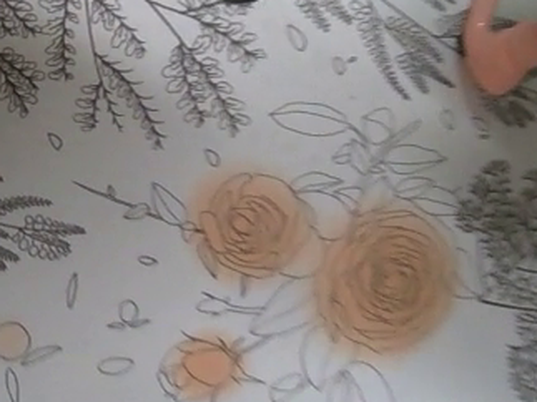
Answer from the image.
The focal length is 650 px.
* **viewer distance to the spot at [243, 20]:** 160 mm.
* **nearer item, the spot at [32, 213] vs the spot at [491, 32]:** The spot at [32, 213].
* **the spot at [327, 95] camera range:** 168 mm.
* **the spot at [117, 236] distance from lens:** 157 mm.
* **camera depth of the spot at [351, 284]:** 175 mm.
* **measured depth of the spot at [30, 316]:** 153 mm.
